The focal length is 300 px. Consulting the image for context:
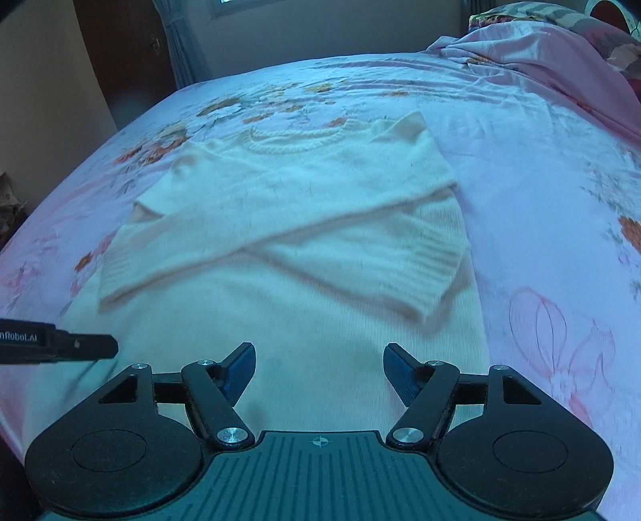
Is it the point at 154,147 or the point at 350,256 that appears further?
the point at 154,147

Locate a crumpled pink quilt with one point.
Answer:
(532, 52)

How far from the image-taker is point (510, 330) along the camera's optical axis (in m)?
0.159

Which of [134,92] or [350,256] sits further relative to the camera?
[134,92]

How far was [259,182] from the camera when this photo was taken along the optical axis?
304mm

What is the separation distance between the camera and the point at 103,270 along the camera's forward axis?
257 mm

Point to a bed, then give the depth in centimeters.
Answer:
(540,168), 26.9 centimeters

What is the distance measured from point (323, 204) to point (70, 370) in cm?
27.7

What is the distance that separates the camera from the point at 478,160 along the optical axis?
0.941 ft

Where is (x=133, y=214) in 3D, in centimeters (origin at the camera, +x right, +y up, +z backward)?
(-23.5, 7.9, -31.9)

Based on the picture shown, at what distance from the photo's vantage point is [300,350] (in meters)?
0.178

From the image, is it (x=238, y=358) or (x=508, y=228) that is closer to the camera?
(x=238, y=358)

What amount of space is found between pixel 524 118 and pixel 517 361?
17.68 inches

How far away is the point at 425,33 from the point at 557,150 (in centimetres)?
160.6

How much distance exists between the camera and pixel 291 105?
0.510 metres

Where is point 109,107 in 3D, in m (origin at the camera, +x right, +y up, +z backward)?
(-1.889, 1.523, -1.857)

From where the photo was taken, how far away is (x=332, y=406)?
151 millimetres

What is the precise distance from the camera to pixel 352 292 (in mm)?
198

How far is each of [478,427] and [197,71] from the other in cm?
224.1
